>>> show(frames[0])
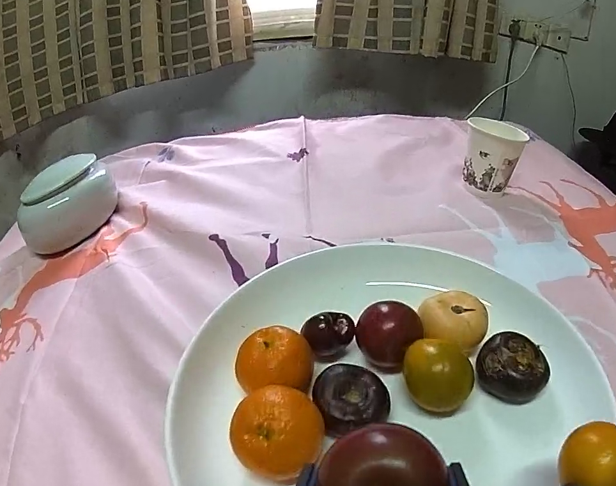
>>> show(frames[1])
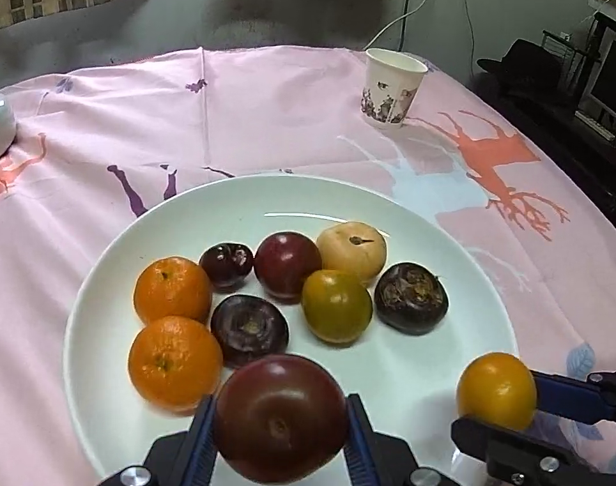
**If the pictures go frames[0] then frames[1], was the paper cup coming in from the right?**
yes

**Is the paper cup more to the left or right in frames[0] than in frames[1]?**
right

